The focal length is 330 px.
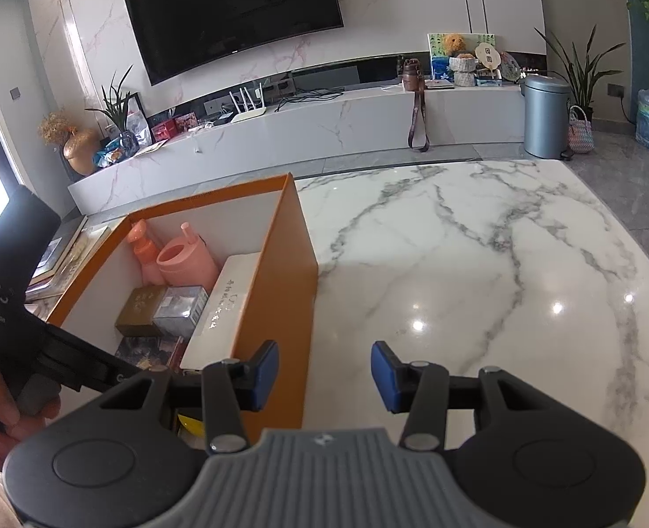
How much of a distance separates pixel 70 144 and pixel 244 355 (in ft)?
8.15

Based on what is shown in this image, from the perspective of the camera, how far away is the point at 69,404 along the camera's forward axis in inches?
8.19

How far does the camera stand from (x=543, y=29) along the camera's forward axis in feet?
3.82

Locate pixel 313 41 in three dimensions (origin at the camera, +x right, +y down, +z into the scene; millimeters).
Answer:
(-62, -1182, 1466)

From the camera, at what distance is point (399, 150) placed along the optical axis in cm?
156.7

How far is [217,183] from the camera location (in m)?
1.75

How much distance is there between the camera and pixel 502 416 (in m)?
0.06

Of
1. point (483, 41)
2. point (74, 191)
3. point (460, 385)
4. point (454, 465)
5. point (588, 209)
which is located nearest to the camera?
point (454, 465)

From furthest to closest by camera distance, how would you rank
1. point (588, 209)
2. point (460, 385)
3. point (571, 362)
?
1. point (588, 209)
2. point (571, 362)
3. point (460, 385)

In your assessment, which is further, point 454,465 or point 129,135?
point 129,135

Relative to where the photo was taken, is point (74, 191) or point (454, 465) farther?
point (74, 191)

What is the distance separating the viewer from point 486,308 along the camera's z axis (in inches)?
10.66

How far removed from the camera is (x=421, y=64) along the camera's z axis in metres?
1.50

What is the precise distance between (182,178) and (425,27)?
5.335 ft

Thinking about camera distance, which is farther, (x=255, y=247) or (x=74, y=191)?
(x=74, y=191)

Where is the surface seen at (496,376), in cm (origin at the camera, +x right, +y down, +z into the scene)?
(4.8, 3.1, 8.0)

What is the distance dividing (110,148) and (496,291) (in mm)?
2373

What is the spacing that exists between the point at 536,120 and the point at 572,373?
1.48 meters

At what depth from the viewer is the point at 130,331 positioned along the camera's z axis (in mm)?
296

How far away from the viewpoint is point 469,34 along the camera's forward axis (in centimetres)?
131.0

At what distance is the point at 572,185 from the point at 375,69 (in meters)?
1.52

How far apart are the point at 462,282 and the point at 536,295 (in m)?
0.08

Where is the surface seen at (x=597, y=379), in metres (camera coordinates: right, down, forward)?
(0.218, 0.091, 0.183)
